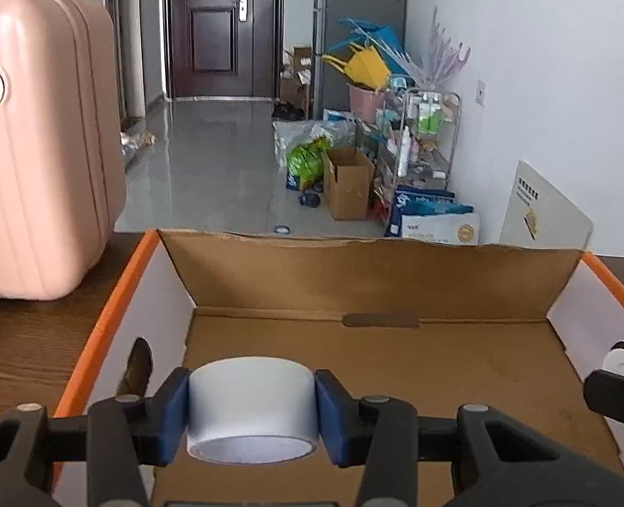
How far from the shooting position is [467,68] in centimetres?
170.7

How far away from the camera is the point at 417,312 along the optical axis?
0.332 metres

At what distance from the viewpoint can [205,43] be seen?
409.0 cm

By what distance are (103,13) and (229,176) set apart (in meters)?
2.378

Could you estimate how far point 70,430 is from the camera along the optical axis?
3.41 inches

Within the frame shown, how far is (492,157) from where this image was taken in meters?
1.531

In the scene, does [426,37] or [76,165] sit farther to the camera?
[426,37]

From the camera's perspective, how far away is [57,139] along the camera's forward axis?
0.808ft

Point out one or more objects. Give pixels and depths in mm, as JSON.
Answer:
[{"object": "cardboard box", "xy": [378, 282], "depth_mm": 317}, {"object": "tape roll", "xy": [251, 410], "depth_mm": 117}]

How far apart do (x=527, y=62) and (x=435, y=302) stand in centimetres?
126.4

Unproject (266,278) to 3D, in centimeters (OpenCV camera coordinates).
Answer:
(-3.1, 1.7, 31.1)

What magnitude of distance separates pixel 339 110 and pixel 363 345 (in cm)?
264.5

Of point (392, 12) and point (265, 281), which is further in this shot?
point (392, 12)

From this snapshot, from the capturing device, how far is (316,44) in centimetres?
259.8

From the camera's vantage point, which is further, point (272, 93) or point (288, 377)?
point (272, 93)

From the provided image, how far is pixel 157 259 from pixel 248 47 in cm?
440.3

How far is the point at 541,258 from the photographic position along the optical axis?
31.5cm

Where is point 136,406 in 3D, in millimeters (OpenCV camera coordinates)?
(-40, 35, 95)
